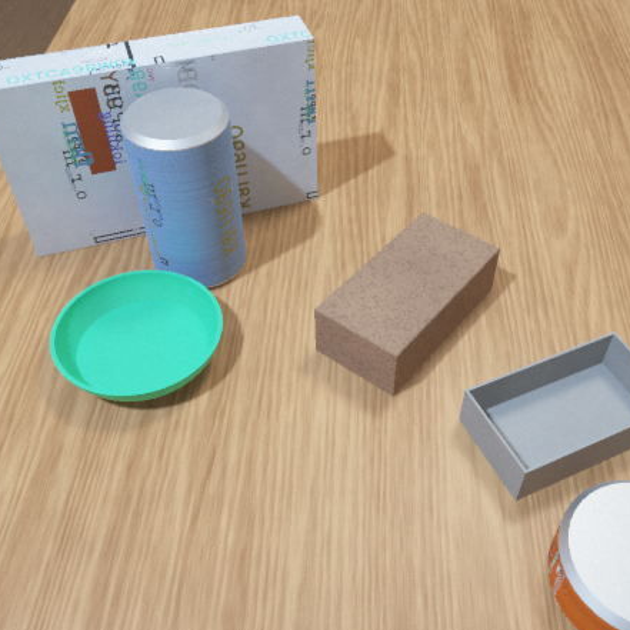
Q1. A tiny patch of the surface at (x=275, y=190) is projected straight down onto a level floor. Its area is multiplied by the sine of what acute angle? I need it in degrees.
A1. 0

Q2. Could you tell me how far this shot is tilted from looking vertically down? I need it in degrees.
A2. 43

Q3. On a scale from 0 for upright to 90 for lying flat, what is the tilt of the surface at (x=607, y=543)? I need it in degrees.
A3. 90

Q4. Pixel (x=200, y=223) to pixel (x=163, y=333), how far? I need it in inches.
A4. 3.0

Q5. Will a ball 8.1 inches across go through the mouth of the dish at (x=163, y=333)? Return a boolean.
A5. false

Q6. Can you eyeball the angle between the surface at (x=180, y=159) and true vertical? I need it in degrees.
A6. 0

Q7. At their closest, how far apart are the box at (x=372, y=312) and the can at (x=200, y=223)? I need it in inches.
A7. 3.4

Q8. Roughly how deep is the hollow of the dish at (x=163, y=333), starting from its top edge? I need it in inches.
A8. 0.7

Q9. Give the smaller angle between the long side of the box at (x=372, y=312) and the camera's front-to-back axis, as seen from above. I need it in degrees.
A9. 41

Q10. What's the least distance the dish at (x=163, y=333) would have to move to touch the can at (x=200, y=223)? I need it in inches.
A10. 0.2

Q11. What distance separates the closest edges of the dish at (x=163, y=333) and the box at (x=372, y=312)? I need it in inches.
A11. 2.3

